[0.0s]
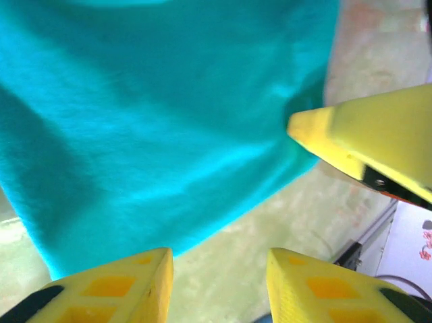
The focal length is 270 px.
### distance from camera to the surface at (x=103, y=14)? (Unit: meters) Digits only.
0.098

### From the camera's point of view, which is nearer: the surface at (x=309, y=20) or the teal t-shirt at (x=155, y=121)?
teal t-shirt at (x=155, y=121)

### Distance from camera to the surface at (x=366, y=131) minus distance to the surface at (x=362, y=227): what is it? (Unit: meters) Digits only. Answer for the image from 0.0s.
-0.358

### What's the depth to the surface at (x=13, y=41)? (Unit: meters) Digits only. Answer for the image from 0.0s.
0.082

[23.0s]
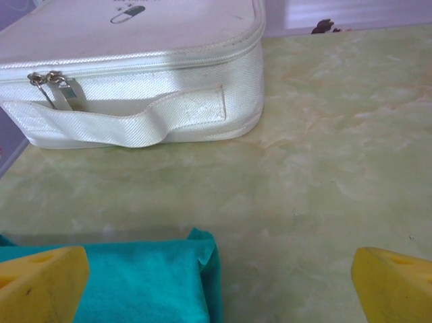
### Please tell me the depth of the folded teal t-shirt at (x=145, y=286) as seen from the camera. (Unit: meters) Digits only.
0.135

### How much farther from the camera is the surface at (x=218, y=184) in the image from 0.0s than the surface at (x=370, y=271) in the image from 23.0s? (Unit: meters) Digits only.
0.077

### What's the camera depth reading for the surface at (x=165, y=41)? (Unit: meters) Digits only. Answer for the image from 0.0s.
0.116

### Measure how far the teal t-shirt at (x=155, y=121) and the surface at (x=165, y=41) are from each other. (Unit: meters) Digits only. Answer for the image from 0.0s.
0.035

